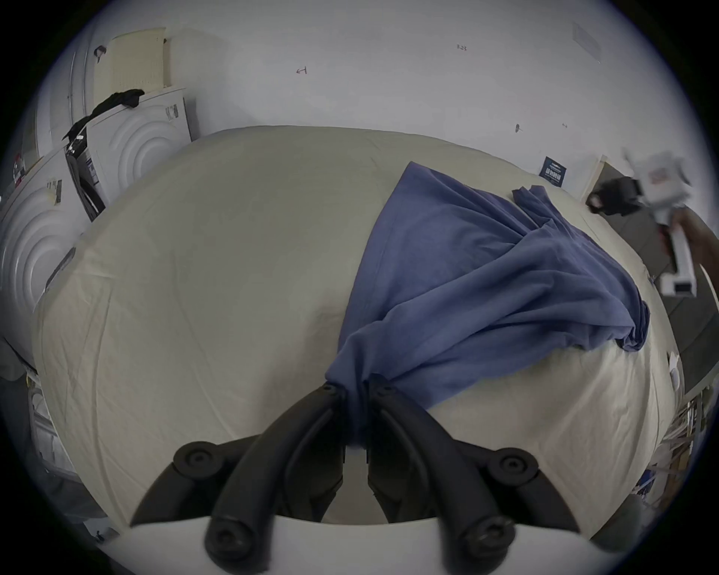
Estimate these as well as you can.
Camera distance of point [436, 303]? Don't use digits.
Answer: fifteen centimetres
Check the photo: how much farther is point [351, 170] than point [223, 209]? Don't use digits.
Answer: nine centimetres
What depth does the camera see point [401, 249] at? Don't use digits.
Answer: twenty centimetres
